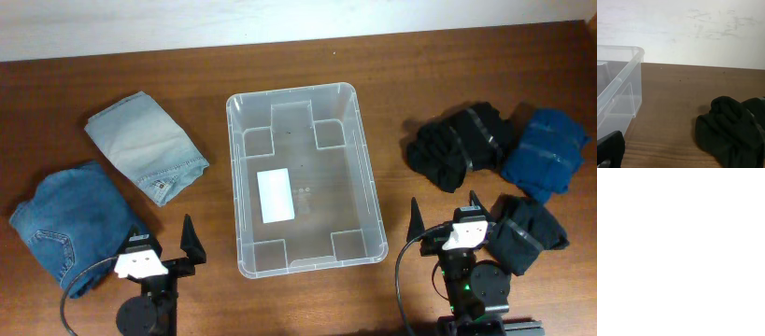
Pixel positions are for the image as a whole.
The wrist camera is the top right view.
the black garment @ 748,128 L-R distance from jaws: 0.09m to the right
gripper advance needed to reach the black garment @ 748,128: 0.13m
